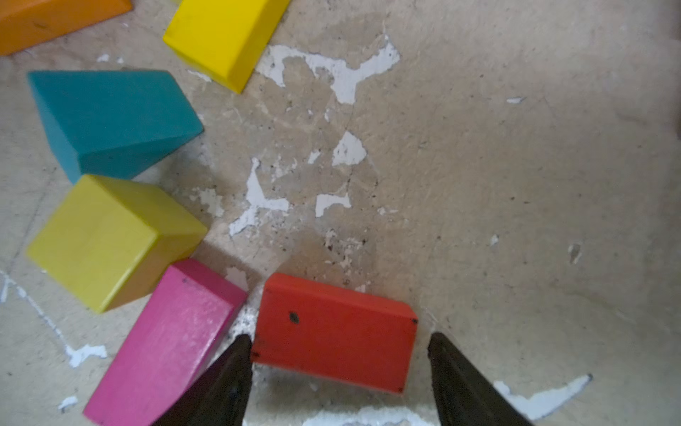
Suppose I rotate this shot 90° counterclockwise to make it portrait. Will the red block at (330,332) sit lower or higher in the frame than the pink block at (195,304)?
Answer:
higher
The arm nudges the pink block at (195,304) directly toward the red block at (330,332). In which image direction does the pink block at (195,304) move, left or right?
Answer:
right
